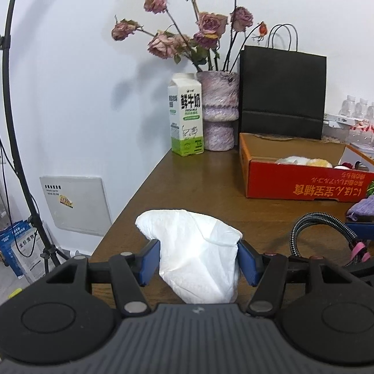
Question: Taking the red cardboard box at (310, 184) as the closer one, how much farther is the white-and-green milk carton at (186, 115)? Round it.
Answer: 22 centimeters.

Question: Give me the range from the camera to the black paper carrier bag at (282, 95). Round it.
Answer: 54 centimeters.

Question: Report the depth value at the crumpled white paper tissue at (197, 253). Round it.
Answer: 14 centimeters.

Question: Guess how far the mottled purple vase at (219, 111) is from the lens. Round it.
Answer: 58 centimeters.

